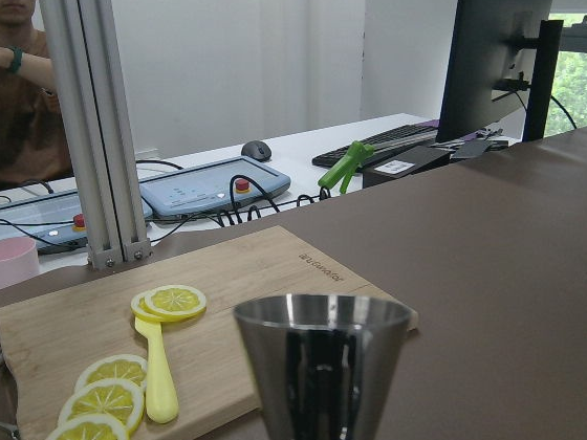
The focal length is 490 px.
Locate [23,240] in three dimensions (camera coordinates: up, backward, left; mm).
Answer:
(-29, -691, 388)

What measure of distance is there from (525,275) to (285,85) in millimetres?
2320

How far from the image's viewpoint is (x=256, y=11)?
272.2cm

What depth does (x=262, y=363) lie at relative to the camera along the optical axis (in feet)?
0.377

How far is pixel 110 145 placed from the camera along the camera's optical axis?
51.5 cm

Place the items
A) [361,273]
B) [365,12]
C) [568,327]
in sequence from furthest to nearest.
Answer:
[365,12] → [361,273] → [568,327]

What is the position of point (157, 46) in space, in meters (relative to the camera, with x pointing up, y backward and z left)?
(0.874, -2.461, 0.684)

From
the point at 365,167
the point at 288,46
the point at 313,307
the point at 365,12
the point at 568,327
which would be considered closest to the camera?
the point at 313,307

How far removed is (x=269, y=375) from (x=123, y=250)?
1.591 ft

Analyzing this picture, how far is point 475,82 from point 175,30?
1.940 m

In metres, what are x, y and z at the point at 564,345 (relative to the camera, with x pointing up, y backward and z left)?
(-0.110, -0.431, -0.238)

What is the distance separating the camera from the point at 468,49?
87.9 cm

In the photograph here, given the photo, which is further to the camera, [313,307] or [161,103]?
[161,103]

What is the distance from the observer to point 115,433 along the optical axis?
31.4 cm

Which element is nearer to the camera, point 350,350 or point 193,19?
point 350,350

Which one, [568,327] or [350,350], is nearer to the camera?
[350,350]

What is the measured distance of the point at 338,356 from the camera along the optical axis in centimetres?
10.8

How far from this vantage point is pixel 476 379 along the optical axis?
1.293 ft

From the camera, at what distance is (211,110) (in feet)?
9.013

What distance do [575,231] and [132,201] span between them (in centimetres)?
55.7

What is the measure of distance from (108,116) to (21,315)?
21.5 centimetres

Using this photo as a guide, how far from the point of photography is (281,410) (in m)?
0.116

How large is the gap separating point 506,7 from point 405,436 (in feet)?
2.919
